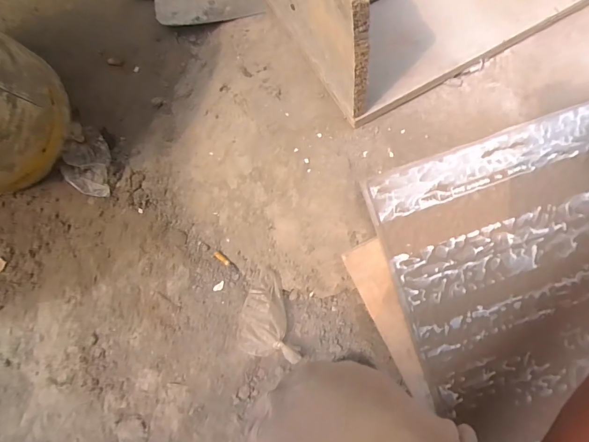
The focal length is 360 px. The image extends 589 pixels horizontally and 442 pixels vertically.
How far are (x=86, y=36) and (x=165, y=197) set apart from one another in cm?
32.2

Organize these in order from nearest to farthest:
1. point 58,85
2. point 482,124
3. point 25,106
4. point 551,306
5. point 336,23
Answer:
point 336,23 < point 551,306 < point 482,124 < point 25,106 < point 58,85

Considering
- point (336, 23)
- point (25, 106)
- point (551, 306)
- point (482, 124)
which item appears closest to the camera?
point (336, 23)

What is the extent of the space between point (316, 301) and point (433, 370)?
17.8 cm

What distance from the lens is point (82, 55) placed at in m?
0.634

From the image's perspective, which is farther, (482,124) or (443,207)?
(482,124)

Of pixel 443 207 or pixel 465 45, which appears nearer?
pixel 443 207

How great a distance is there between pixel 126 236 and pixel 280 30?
423 mm

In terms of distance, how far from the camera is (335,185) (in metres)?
0.472

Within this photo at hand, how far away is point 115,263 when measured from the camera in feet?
1.961

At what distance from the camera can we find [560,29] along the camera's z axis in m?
0.502

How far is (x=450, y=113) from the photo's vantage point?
491 mm

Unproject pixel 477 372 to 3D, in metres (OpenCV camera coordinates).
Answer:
(0.210, 0.174, 0.418)

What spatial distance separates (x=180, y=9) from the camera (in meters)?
0.638

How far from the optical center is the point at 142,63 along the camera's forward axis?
65.8 centimetres

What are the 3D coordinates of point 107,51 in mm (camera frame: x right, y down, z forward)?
(-331, -300, 645)

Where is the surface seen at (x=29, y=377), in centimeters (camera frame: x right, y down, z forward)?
(-42.1, 24.8, 57.9)

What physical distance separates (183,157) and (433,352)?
18.39 inches

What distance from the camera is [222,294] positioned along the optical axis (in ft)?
1.838

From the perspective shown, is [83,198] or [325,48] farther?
[83,198]

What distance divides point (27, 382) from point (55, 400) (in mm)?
67

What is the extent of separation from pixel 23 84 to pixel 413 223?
1.854 ft

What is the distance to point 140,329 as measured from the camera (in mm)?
569
